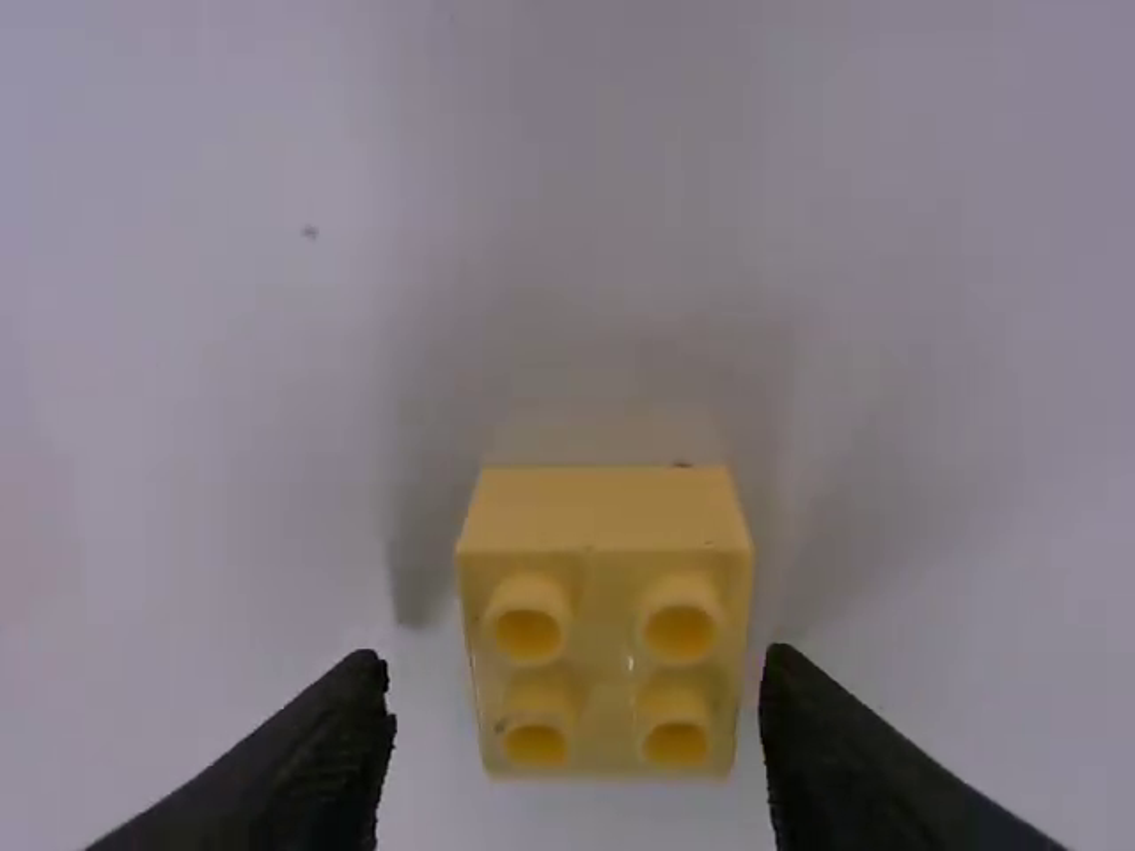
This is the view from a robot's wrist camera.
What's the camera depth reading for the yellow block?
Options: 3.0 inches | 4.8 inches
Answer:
3.0 inches
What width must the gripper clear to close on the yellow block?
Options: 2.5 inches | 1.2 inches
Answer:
1.2 inches
